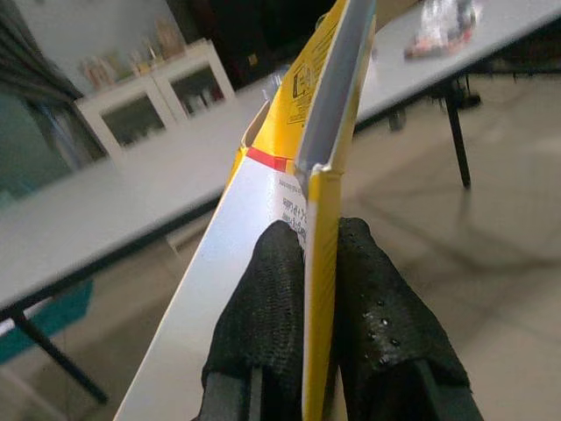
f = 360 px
the point at (545,353) or the point at (95,263) nearer to camera
the point at (95,263)

the point at (269,244) or the point at (70,189) nearer to camera
the point at (269,244)

the point at (348,111) or the point at (449,43) nearer to camera
the point at (348,111)

What is the direct line distance between the point at (449,43) and the point at (70,189)?
about 85.2 centimetres

Please tell me the depth of the point at (283,138) as seen from the camera.
about 13.6 centimetres

